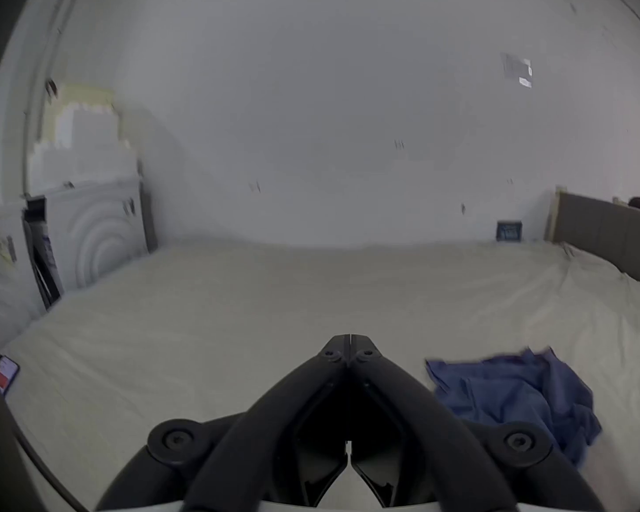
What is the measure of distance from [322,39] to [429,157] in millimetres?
735

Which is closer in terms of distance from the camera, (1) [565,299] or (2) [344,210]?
(1) [565,299]

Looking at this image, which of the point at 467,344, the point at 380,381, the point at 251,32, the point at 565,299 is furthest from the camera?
the point at 251,32

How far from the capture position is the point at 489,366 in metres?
0.362

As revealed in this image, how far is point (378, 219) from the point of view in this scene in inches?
43.01

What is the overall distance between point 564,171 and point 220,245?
191.2 centimetres

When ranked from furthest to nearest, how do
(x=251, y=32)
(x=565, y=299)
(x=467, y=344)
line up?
(x=251, y=32), (x=565, y=299), (x=467, y=344)

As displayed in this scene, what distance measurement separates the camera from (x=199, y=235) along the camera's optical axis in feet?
3.915

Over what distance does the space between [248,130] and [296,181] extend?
0.324 meters

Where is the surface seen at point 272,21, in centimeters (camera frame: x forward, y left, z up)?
(80.2, 26.7, 107.3)

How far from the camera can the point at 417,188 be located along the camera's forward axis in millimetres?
1030

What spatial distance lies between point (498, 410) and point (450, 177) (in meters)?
1.007

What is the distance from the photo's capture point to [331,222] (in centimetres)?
111.4

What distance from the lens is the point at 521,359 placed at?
0.354m

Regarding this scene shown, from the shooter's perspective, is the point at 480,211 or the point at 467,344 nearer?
the point at 467,344

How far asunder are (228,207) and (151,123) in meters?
0.656

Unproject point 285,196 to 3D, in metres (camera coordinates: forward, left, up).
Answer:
(1.089, 0.156, 0.264)

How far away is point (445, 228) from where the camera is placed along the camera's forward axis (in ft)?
3.559

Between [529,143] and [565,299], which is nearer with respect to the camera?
[565,299]

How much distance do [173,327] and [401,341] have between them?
50.1 cm

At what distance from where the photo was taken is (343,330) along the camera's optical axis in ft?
1.712

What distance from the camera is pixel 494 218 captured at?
1045 millimetres

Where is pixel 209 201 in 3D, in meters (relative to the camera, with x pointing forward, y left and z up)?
(1.128, 0.542, 0.252)
